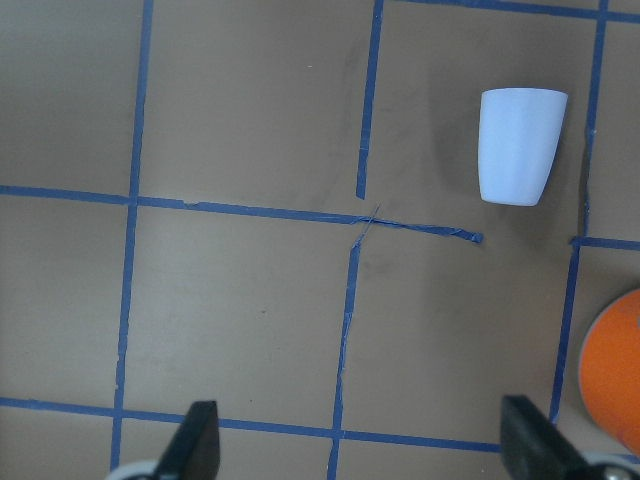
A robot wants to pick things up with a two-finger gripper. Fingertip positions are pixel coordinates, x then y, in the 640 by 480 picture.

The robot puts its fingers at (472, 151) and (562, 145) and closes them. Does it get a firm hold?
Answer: Yes

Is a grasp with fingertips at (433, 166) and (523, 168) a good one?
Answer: No

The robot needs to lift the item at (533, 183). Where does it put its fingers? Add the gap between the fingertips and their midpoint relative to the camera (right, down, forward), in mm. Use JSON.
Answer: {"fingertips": [[471, 147], [561, 152]], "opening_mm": 90, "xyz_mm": [193, -91, 458]}

